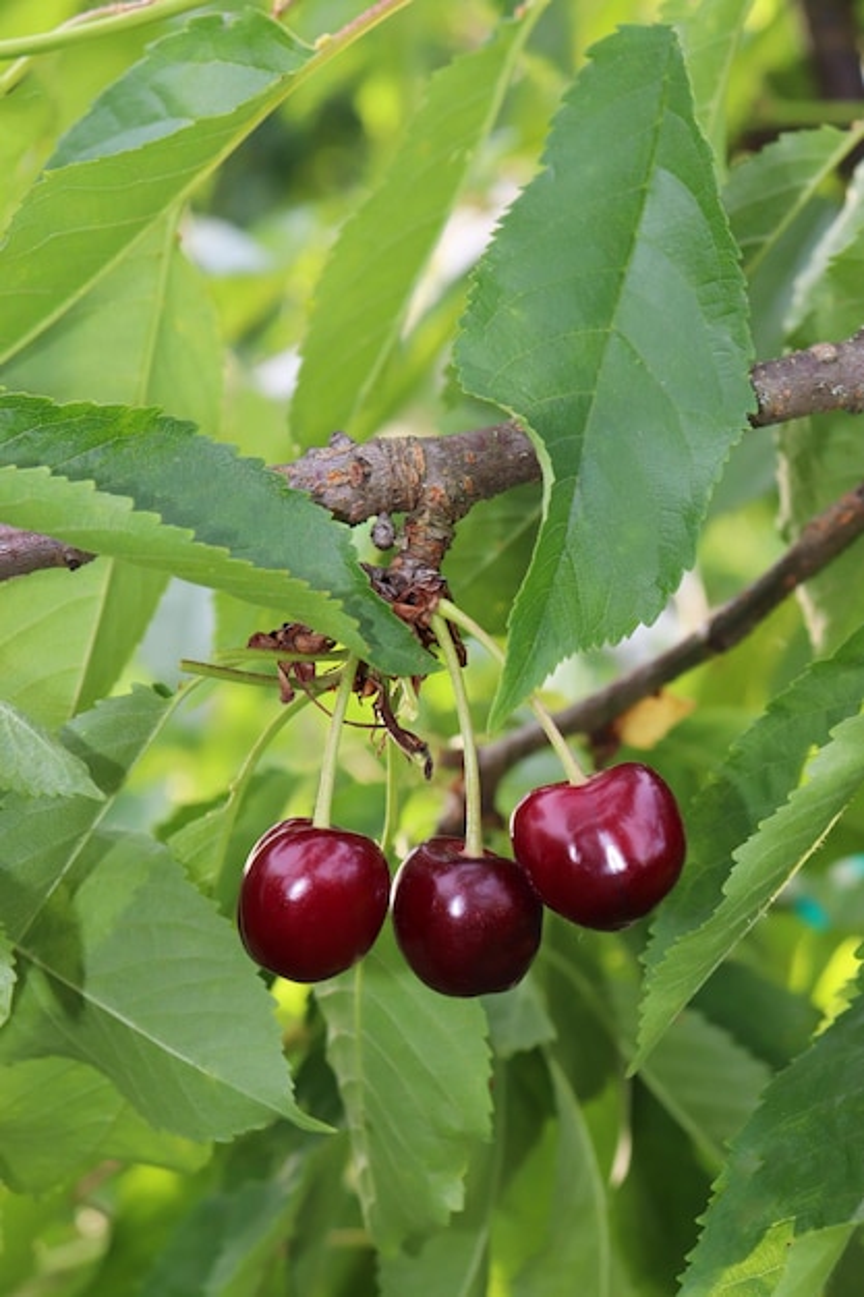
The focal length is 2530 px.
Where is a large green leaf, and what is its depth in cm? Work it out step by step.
Pixel: (614, 351)
Edges: (589, 643), (645, 27)
Span in the image = sqrt((645 - 589)^2 + (643 - 27)^2) = 619 px
Actual span ≈ 9.3 cm
Distance from the camera = focal length * actual span / span in the image = 2530 * 9.3 / 619 = 38.0 cm
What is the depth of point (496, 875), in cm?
37.3
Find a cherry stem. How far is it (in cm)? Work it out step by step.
Pixel: (467, 740)
Edges: (442, 601), (481, 856)
Span in the image = sqrt((481 - 442)^2 + (856 - 601)^2) = 258 px
Actual span ≈ 3.9 cm
Distance from the camera = focal length * actual span / span in the image = 2530 * 3.9 / 258 = 38.2 cm
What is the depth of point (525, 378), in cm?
37.6
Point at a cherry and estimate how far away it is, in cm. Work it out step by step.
Pixel: (601, 844)
Edges: (516, 858), (682, 833)
Span in the image = sqrt((682 - 516)^2 + (858 - 833)^2) = 168 px
Actual span ≈ 2.4 cm
Distance from the camera = focal length * actual span / span in the image = 2530 * 2.4 / 168 = 36.1 cm
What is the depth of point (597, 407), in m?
0.38
